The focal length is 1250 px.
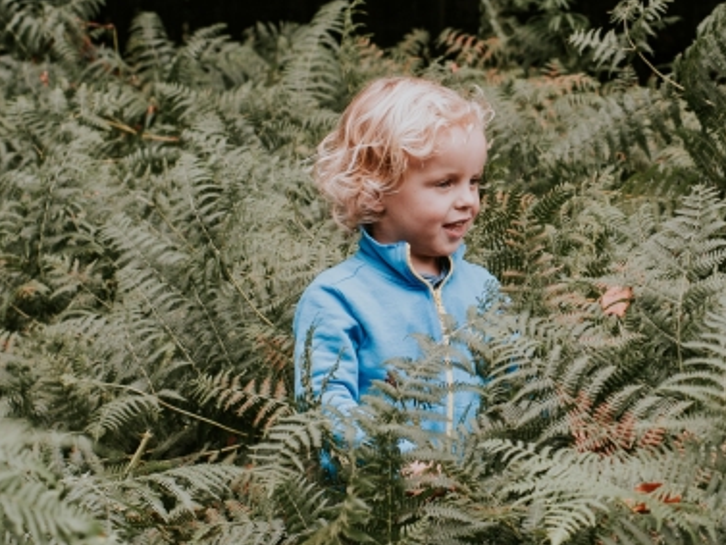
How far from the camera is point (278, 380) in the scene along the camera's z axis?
3442mm

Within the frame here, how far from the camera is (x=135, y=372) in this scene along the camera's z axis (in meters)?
3.55

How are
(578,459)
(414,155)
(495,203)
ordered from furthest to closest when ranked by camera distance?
(495,203), (414,155), (578,459)

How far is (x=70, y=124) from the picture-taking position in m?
5.45

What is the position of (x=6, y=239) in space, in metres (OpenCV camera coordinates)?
(-1.23, -0.12, 4.49)

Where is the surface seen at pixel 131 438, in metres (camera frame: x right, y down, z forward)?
(-0.62, 0.45, 3.54)

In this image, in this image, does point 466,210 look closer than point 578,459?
No

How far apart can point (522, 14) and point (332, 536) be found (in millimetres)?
7004

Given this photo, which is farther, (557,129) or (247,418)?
(557,129)

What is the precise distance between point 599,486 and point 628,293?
120cm

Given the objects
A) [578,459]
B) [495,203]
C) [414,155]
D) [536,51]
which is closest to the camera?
[578,459]

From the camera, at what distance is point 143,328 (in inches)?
143

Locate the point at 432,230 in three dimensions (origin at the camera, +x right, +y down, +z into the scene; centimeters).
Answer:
(18, -11, 322)

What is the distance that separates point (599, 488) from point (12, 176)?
3.33 metres

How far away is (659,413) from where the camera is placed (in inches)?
98.9

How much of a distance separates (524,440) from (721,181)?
1.72 metres

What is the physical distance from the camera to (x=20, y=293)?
4296mm

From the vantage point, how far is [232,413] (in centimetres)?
352

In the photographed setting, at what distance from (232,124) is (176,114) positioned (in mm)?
430

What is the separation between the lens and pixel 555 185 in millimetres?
4469

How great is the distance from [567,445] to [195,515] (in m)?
0.85

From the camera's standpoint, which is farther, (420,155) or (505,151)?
(505,151)

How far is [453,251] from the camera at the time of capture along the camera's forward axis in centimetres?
335
